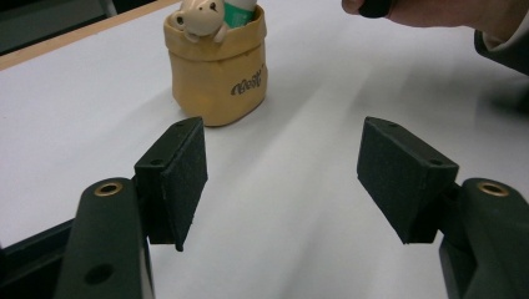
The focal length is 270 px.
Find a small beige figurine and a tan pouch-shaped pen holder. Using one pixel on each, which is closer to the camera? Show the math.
Small beige figurine: at (197, 19), depth ~ 16.4 cm
Tan pouch-shaped pen holder: at (218, 70), depth ~ 19.8 cm
Depths: 16.4 < 19.8
Answer: small beige figurine
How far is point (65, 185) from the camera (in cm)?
19.5
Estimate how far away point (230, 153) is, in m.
0.212
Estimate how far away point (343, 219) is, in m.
0.169
